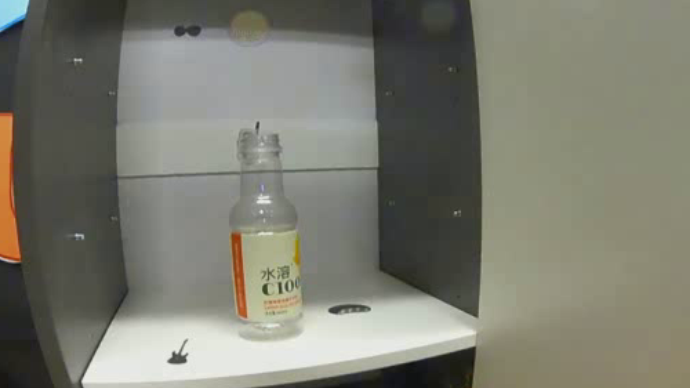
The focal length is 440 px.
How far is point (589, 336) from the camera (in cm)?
26.7
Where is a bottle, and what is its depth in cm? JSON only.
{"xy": [260, 218], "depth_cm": 36.5}
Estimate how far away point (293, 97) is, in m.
0.565
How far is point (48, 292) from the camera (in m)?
0.238
